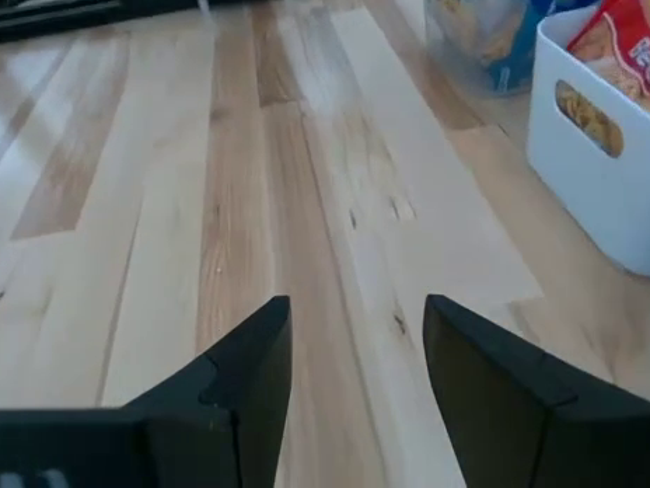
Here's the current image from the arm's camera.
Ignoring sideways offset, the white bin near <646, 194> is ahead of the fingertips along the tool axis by 97 mm.
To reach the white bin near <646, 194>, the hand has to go right.
